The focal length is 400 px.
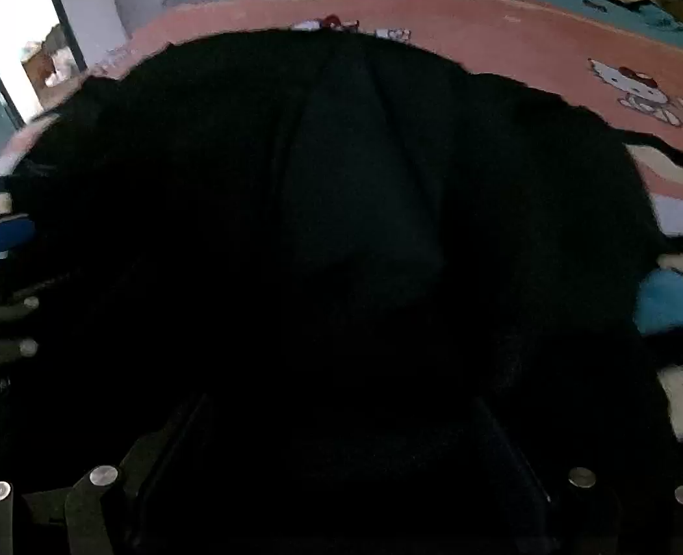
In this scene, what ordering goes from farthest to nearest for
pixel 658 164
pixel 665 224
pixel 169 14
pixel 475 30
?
pixel 169 14
pixel 475 30
pixel 658 164
pixel 665 224

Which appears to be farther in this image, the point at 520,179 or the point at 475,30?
the point at 475,30

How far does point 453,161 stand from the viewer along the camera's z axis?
0.18 metres

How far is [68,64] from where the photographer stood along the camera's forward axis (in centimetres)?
195.2

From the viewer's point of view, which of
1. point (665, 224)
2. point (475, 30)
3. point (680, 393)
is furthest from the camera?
point (475, 30)

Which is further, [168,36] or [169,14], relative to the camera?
[169,14]

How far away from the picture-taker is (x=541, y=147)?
189 millimetres

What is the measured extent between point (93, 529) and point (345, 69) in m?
0.21

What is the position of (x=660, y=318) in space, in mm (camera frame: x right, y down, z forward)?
(221, 26, 212)

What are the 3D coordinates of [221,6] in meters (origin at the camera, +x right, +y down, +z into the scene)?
(-0.280, -0.637, 0.755)

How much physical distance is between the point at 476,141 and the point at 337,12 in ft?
2.08

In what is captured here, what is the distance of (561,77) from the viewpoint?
47.6 cm

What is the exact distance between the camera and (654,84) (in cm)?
48.4

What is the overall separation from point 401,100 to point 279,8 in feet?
2.29

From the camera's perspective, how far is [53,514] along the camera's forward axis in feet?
0.18

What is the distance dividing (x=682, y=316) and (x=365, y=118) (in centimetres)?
25.0

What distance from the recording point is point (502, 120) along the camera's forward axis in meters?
0.19

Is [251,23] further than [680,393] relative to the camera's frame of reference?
Yes

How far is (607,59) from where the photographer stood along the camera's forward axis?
1.756 feet

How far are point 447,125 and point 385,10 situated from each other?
0.62m

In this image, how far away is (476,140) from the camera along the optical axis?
18.3 centimetres

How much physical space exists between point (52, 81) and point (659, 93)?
308.9 centimetres

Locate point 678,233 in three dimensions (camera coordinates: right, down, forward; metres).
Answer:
(0.323, -0.045, 0.282)
